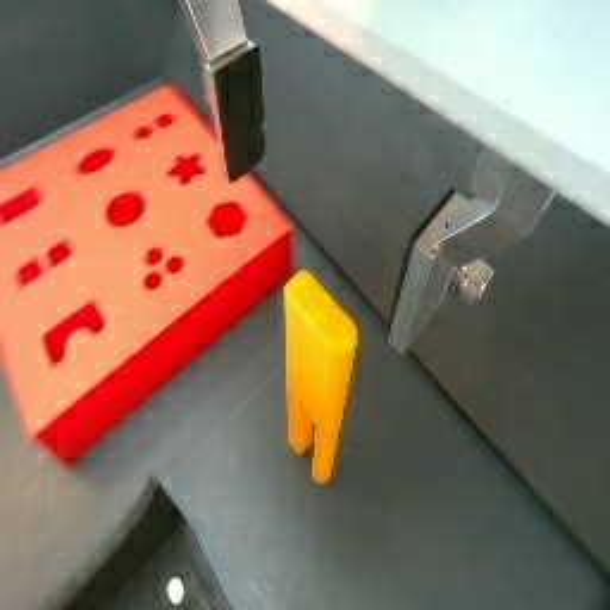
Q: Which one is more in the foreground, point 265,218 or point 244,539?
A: Point 244,539.
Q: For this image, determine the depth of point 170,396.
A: 31.5cm.
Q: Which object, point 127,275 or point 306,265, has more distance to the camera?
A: Point 306,265.
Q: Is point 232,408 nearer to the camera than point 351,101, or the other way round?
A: Point 232,408.
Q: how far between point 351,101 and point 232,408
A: 24.4cm.
